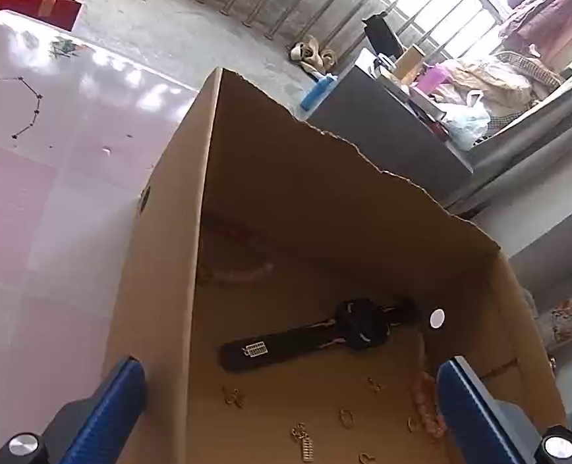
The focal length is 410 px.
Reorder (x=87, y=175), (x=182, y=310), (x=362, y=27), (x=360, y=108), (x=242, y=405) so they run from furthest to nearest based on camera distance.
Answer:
(x=362, y=27)
(x=360, y=108)
(x=87, y=175)
(x=242, y=405)
(x=182, y=310)

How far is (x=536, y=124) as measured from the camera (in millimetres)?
1429

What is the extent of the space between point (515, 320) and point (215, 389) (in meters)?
0.262

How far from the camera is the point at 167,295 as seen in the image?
0.445ft

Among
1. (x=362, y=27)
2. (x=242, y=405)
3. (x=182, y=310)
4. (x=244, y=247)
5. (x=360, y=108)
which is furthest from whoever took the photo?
(x=362, y=27)

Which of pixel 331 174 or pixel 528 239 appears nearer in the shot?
pixel 331 174

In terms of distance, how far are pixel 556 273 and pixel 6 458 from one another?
2.107 metres

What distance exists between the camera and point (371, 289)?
14.80 inches

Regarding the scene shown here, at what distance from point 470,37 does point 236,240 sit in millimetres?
2577

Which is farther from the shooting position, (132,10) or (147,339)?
(132,10)

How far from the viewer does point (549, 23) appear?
1659 mm

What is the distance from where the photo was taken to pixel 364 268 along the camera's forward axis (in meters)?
0.356

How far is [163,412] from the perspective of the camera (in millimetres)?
103

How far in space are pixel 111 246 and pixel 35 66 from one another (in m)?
0.193

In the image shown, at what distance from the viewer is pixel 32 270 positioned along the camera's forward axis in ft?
0.649

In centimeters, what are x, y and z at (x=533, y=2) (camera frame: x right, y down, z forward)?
(135.8, -130.1, 168.3)

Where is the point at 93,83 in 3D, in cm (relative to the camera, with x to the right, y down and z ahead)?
(-17.1, -13.5, 31.7)

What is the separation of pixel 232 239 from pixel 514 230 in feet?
5.278

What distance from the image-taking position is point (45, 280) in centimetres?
20.0

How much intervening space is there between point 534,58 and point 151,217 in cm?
221.4

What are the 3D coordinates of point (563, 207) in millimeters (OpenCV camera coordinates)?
(1127, -118, 1377)

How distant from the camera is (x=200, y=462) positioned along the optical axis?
0.624 feet

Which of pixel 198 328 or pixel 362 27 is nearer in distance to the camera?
pixel 198 328
